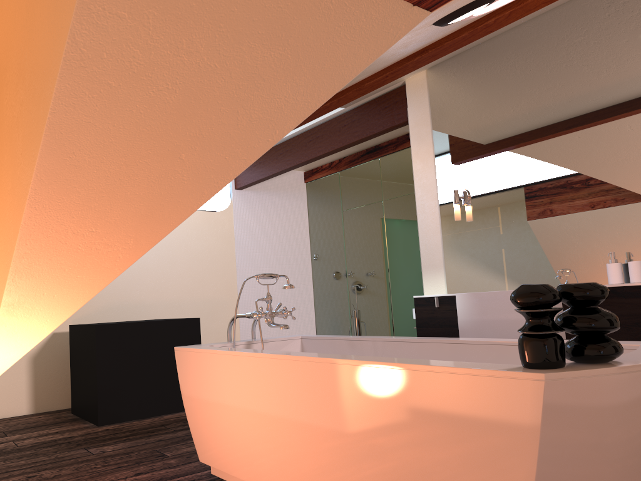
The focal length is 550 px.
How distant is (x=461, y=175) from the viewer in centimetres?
384

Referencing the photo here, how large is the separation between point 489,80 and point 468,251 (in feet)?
3.75

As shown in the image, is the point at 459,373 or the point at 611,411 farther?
the point at 459,373

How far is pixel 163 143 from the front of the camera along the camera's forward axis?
1.44 meters

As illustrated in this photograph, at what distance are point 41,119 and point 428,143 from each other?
10.5ft

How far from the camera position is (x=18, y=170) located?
1530mm

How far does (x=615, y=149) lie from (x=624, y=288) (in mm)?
851

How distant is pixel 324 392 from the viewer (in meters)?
1.90

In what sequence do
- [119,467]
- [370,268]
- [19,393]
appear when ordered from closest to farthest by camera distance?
1. [119,467]
2. [19,393]
3. [370,268]

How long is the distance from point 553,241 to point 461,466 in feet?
7.21

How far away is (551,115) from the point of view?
10.9 ft

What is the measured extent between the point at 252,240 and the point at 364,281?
1.40m

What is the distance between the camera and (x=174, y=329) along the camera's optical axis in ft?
15.2

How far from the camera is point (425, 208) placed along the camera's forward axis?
4106 millimetres

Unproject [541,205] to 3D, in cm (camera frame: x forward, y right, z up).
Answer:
(336, 134, 35)

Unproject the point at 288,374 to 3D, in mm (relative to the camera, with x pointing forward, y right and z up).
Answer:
(2074, -121, -419)

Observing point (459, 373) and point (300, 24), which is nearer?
point (300, 24)

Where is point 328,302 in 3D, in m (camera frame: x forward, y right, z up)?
(6.71, 0.09, -0.48)

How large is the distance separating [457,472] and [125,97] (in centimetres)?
126

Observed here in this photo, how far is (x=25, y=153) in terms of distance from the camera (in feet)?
4.74

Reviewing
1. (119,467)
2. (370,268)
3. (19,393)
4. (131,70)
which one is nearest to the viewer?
(131,70)

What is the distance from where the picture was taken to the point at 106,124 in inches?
52.3

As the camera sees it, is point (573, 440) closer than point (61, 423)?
Yes
